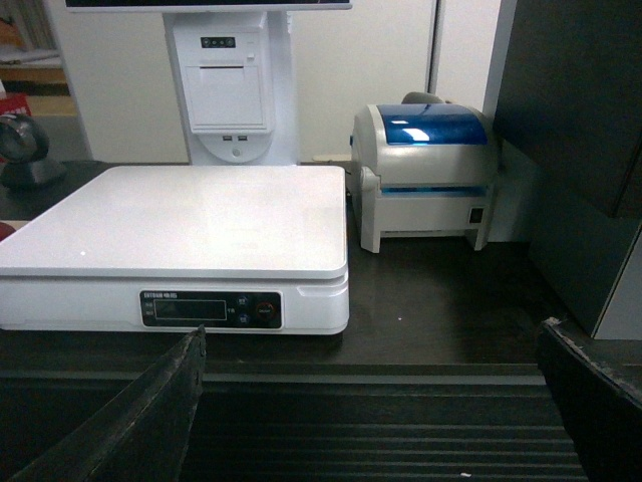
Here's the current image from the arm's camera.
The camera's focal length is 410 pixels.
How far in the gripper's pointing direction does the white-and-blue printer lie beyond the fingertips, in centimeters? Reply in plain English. Moving straight along its axis, the tool tip reaches the level of the white-and-blue printer after 40.7 centimetres.
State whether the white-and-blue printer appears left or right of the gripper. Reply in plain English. The white-and-blue printer is positioned to the gripper's right.
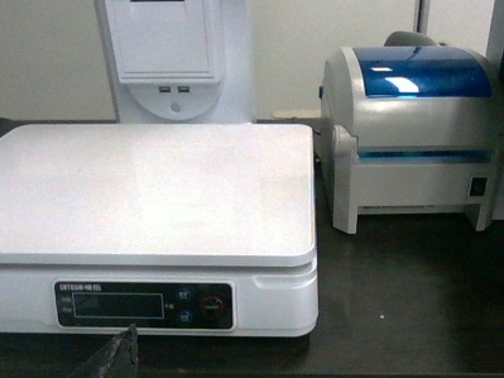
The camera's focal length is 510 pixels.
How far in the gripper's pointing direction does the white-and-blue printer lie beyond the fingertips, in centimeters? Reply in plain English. Moving straight along its axis, the tool tip reaches the level of the white-and-blue printer after 40.7 centimetres.
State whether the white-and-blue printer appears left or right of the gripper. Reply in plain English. The white-and-blue printer is positioned to the gripper's right.
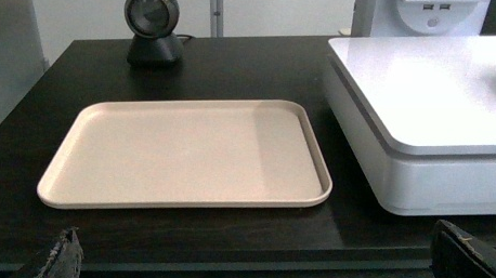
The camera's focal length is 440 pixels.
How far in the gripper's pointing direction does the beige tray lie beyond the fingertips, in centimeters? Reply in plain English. Moving straight along its axis, the tool tip reaches the level of the beige tray after 35.4 centimetres.
